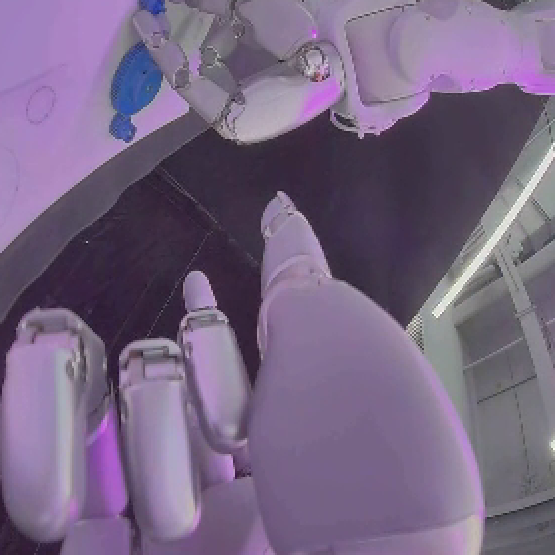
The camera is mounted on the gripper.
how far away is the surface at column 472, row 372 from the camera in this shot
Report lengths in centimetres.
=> Roughly 222.5 centimetres.
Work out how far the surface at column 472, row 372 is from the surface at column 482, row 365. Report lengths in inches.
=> Roughly 4.8 inches.
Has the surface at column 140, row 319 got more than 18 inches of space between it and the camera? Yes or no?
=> Yes.
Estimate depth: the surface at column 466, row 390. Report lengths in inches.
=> Roughly 81.4 inches.
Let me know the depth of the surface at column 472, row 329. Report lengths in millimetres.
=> Roughly 2487 millimetres.
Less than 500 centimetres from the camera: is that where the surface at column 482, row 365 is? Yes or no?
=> Yes.
